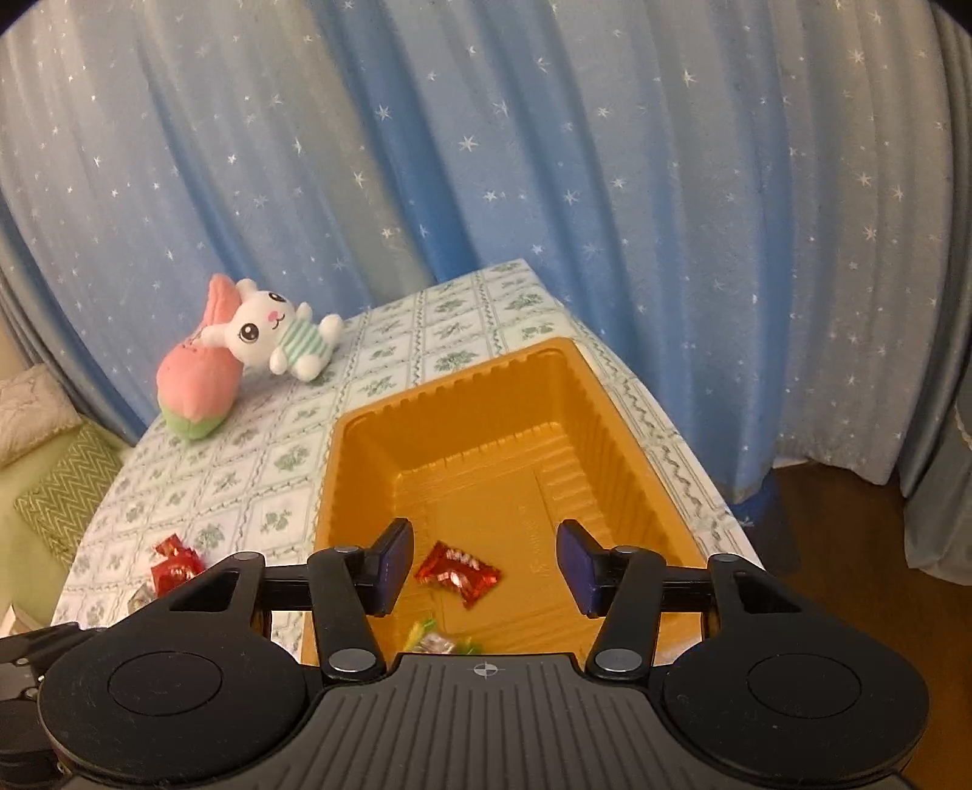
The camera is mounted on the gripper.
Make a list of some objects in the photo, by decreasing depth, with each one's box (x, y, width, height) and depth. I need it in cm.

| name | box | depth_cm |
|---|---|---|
| white bunny plush toy | [200, 279, 143, 103] | 56.0 |
| pink plush toy | [156, 274, 87, 165] | 52.6 |
| yellow plastic bin | [315, 338, 390, 326] | 38.0 |
| red candy wrapper | [151, 534, 54, 63] | 36.0 |
| red candy wrapper | [415, 541, 86, 68] | 28.9 |

